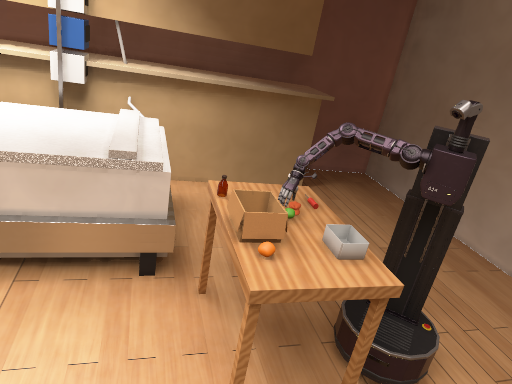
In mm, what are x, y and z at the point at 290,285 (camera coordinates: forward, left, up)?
(1283, -121, -328)

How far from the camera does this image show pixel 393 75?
481.2 centimetres

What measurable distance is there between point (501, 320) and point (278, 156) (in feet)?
8.129

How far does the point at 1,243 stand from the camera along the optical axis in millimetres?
2022

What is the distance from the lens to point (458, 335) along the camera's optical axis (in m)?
2.345

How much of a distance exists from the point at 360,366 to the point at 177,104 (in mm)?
2823

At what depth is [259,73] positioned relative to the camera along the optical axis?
4346mm

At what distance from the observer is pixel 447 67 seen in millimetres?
3984

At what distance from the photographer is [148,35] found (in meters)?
3.877

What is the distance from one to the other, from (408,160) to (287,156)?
8.311 feet

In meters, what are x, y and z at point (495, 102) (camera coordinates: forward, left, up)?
(3.421, -2.237, 0.836)

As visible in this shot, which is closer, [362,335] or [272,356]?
[362,335]

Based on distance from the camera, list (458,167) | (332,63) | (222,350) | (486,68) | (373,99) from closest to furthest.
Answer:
(458,167)
(222,350)
(486,68)
(332,63)
(373,99)

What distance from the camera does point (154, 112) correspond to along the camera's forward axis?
3.540 m

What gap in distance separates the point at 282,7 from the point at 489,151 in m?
2.389

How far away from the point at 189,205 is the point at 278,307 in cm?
146.3

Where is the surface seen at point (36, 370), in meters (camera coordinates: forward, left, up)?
(1.627, 0.975, -0.793)

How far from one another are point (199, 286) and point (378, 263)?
1.167m

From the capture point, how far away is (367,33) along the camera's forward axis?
448.7 cm

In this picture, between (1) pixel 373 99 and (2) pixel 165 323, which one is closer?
(2) pixel 165 323

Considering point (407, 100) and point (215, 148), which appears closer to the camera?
point (215, 148)

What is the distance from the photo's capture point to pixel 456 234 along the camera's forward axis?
3.762m

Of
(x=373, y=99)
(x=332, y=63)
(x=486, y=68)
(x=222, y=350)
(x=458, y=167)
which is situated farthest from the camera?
(x=373, y=99)
